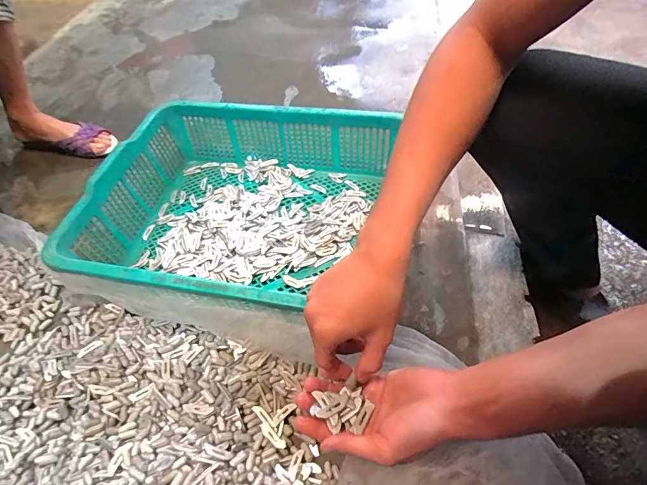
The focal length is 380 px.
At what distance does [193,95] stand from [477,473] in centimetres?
95.6

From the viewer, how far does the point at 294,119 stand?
662 millimetres

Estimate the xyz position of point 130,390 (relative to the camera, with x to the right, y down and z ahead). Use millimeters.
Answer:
(-245, 187, 480)

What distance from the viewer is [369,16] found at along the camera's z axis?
1170mm

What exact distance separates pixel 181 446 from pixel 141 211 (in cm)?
39.9

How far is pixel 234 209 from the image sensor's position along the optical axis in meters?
0.66

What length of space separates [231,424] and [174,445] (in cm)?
6.4

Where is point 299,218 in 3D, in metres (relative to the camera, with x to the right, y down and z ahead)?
(-0.042, -0.040, 0.644)

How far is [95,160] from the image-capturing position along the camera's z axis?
31.46 inches

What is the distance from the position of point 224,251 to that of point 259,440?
11.00 inches

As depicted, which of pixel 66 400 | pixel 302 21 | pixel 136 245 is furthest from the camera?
pixel 302 21

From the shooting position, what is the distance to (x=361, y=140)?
66.6 centimetres

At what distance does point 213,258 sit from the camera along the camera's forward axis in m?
0.60

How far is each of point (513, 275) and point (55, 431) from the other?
0.64 m

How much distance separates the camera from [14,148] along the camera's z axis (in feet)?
2.65

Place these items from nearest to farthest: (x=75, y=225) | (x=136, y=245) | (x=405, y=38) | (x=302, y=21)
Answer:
(x=75, y=225) → (x=136, y=245) → (x=405, y=38) → (x=302, y=21)

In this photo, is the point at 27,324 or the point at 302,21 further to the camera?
the point at 302,21

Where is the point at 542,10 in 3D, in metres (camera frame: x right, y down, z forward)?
(0.168, -0.178, 0.290)

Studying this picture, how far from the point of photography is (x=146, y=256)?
2.057 ft

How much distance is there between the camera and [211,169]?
756mm

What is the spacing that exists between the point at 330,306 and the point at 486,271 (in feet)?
1.14

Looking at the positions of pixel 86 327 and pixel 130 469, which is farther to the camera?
pixel 86 327

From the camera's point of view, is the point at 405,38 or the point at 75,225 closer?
the point at 75,225
